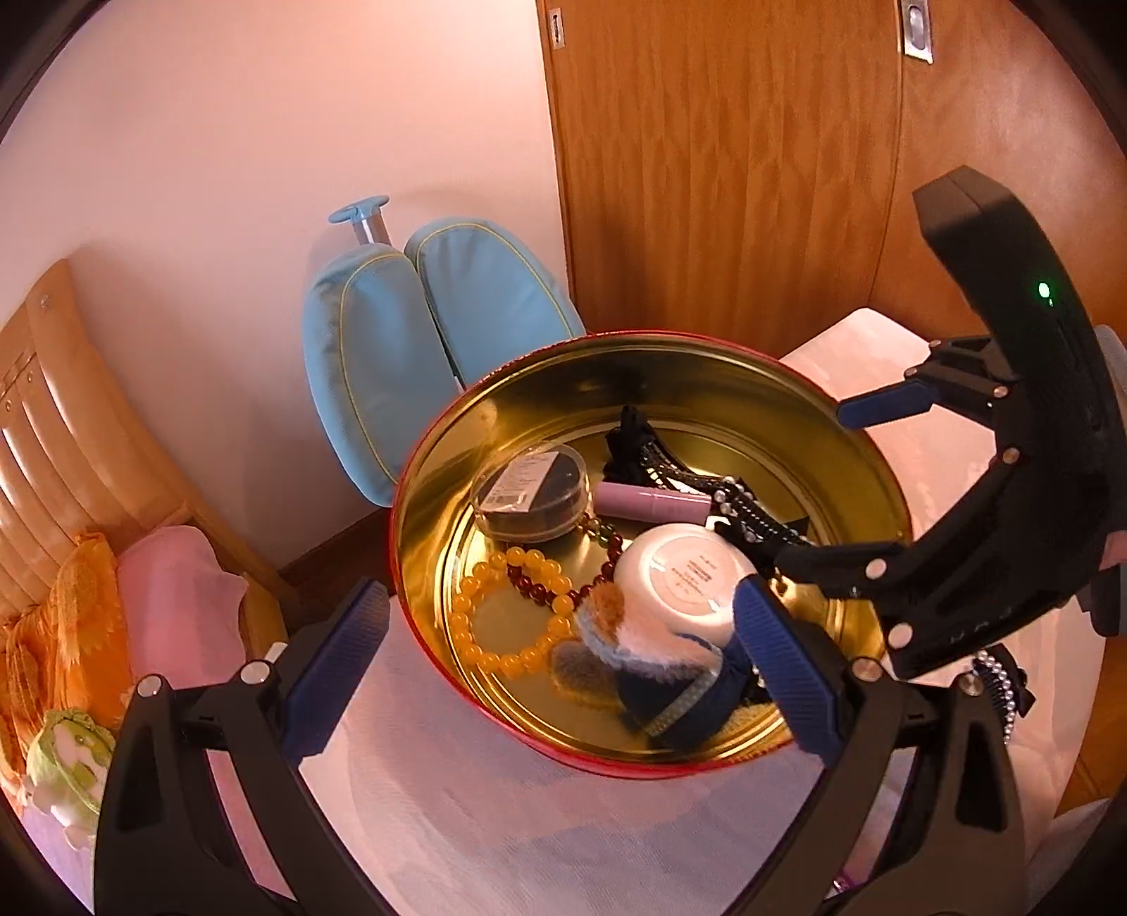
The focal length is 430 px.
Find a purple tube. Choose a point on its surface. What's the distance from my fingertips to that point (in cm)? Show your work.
Where the fingertips would meet: pixel (558, 574), depth: about 13.1 cm
Purple tube: pixel (639, 504), depth: about 26.7 cm
Ahead = object depth - fingertip depth = 26.7 - 13.1 = 13.6 cm
Right of the fingertips: about 5.1 cm
Down from the fingertips: about -0.9 cm
Straight-line distance = sqrt(ahead^2 + right^2 + down^2) = sqrt(13.6^2 + 5.1^2 + (-0.9)^2) = 14.6 cm
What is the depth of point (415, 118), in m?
0.612
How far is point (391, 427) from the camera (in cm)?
56.3
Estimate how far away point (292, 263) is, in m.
0.656
